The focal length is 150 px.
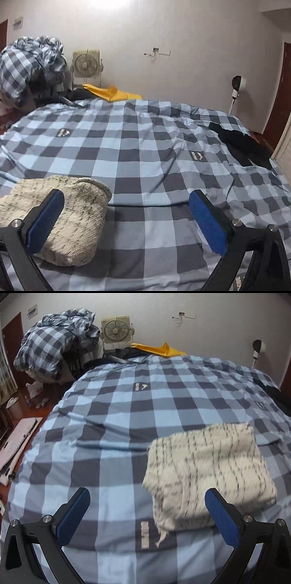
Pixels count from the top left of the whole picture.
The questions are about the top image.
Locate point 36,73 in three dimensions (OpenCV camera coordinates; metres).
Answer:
(-1.074, -0.752, 1.121)

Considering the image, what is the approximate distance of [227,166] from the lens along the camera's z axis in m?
0.591

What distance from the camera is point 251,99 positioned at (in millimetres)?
2202

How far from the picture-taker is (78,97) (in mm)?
983

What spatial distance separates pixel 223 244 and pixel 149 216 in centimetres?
33.0

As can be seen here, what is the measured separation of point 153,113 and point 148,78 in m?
1.368

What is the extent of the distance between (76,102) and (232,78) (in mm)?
2385

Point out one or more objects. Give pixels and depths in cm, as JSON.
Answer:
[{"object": "dark garment", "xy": [242, 145], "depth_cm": 71.0}]

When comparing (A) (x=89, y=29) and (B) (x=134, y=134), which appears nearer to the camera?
(B) (x=134, y=134)

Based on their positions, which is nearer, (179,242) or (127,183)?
(179,242)

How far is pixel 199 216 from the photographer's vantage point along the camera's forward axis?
0.096m

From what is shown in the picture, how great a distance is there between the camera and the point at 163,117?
2.975 ft

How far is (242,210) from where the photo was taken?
40.8 centimetres

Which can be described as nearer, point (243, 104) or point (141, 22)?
point (141, 22)

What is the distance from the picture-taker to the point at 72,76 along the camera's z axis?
183.7cm

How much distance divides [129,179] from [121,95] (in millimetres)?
751

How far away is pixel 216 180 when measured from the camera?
0.514 metres

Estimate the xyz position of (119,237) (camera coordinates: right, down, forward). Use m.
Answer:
(-0.054, 0.213, 0.302)
